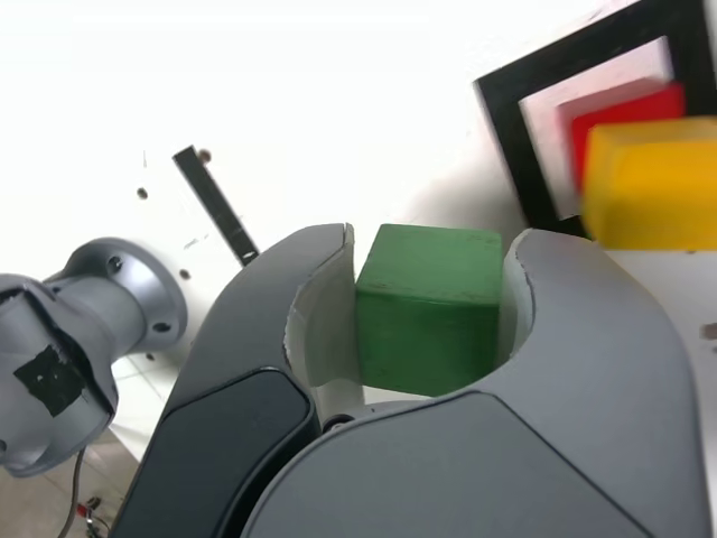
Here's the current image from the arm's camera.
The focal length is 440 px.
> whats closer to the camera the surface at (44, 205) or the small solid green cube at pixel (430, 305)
The small solid green cube at pixel (430, 305).
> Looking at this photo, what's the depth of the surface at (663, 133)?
About 153mm.
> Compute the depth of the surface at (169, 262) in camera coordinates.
About 335mm.
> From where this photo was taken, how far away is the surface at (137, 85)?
About 272mm.
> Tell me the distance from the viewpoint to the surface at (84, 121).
About 295mm.
